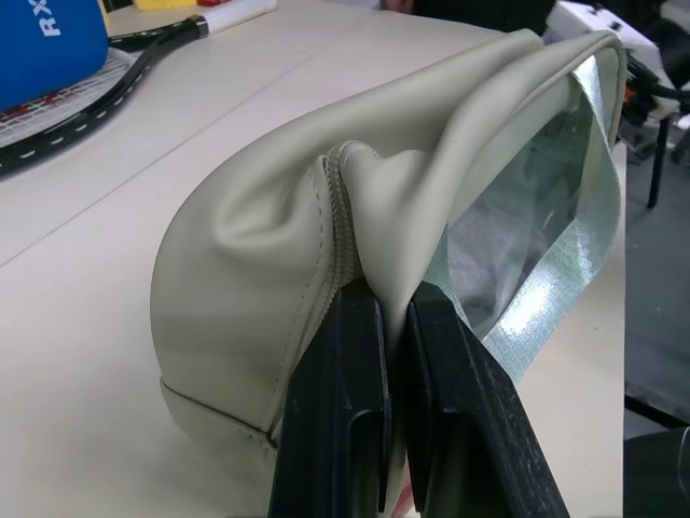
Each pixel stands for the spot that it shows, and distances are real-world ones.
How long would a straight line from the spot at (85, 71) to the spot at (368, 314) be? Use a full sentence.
The vector from the spot at (85, 71) to the spot at (368, 314) has a length of 0.515 meters.
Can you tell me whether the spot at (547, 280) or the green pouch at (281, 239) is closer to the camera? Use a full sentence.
Between the spot at (547, 280) and the green pouch at (281, 239), the one more in the foreground is the green pouch at (281, 239).
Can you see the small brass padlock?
no
